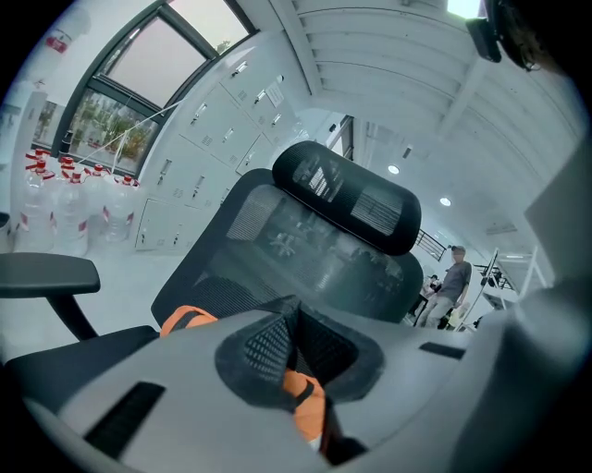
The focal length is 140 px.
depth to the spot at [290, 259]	0.30 m
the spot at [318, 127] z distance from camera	2.33 m
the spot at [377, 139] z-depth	4.07 m
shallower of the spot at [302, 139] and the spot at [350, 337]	The spot at [350, 337]
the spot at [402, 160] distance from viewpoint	4.13 m
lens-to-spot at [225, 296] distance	0.26 m
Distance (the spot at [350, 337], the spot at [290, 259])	0.24 m
